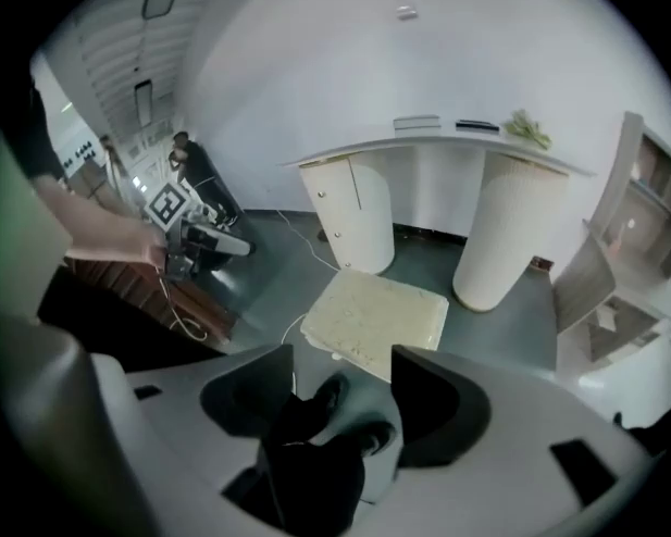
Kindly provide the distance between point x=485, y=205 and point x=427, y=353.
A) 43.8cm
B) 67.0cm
B
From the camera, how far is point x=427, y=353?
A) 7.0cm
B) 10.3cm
A
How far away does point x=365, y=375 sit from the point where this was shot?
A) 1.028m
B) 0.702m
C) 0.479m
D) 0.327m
B
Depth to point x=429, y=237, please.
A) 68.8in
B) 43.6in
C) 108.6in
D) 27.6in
B
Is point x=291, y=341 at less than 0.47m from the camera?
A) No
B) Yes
A
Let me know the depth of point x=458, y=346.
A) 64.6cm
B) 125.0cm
A
